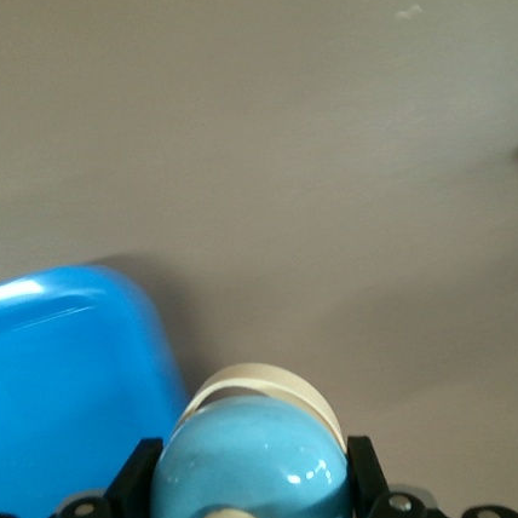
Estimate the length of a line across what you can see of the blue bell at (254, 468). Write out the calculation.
Actual size ≈ 5.3 cm
Edge pixels: (156, 468), (347, 468)
Size in pixels = 347 − 156 = 191 px
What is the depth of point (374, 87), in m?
0.25
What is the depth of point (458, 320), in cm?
27.2
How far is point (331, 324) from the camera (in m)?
0.27
